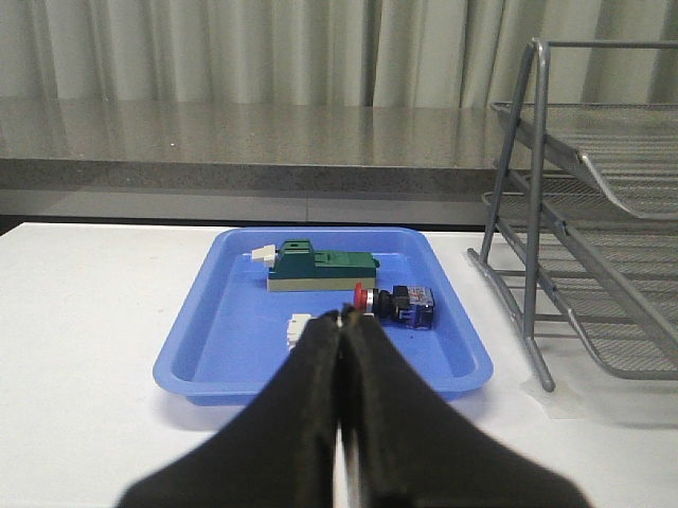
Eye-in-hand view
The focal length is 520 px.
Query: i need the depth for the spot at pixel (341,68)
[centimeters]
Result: I'd estimate 125 centimeters.
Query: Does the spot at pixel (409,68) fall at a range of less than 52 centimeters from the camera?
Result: no
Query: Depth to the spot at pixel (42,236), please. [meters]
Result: Depth: 0.71 meters.
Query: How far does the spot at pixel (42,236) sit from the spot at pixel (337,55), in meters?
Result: 0.79 meters or so.
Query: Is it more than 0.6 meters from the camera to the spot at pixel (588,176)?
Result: no
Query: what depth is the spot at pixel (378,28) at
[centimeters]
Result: That's 121 centimeters.
